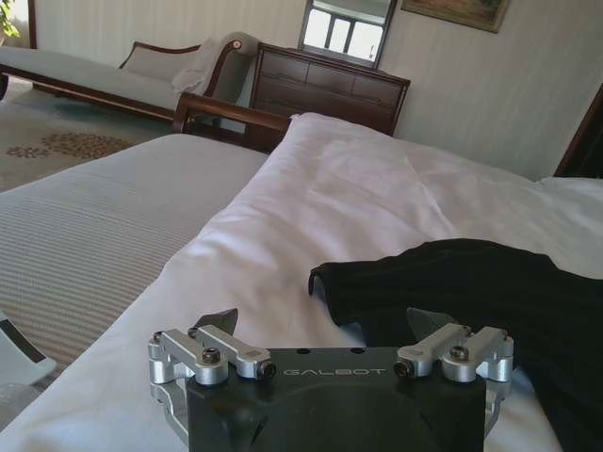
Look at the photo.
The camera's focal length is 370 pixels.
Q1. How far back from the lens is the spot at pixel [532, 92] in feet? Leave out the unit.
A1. 10.2

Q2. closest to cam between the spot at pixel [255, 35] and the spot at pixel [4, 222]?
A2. spot at pixel [4, 222]

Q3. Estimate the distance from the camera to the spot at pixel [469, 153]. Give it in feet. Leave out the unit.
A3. 11.0

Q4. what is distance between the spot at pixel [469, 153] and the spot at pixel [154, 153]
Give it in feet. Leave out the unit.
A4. 9.8

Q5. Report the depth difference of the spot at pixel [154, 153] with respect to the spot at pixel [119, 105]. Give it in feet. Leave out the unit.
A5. -5.6

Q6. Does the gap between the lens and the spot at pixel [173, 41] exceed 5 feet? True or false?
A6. true

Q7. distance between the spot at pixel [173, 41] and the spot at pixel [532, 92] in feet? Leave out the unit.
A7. 10.2

